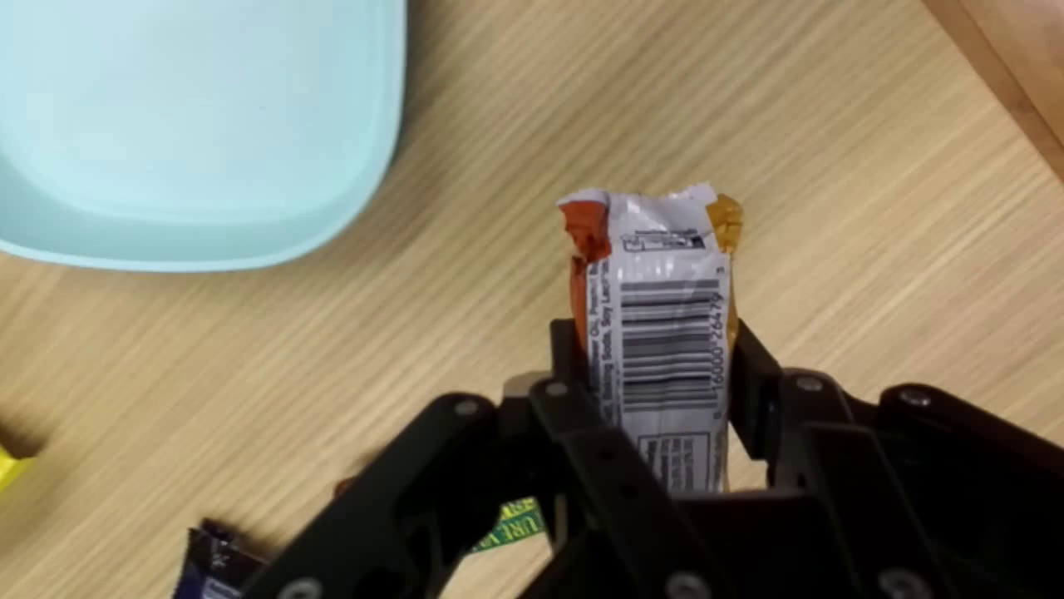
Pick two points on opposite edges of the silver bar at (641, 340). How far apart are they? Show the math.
Actual span: about 3.6 cm
Edges: (580, 344), (734, 336)
Span in pixels = sqrt((734 - 580)^2 + (344 - 336)^2) = 154 px
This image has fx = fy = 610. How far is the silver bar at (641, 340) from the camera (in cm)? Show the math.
Depth = focal length * actual span / span in pixels = 610 * 3.6 / 154 = 14.3 cm
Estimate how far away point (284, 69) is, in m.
0.230
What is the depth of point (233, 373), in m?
0.253
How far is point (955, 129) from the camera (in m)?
0.233
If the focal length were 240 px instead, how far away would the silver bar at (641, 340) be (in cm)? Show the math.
Depth = focal length * actual span / span in pixels = 240 * 3.6 / 154 = 5.6 cm
